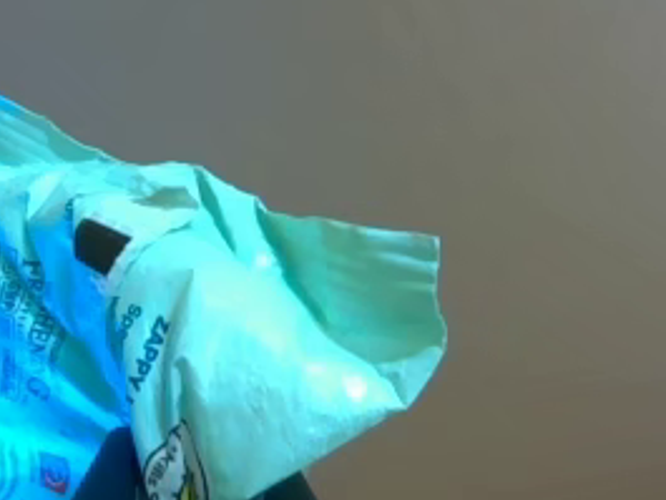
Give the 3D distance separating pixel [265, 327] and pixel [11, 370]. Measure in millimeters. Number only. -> 41
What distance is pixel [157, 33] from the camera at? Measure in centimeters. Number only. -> 18
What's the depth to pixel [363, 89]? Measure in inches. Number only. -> 8
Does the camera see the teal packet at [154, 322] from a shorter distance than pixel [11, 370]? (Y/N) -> Y.
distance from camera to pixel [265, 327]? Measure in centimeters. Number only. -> 8
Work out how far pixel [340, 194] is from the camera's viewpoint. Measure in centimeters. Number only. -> 22
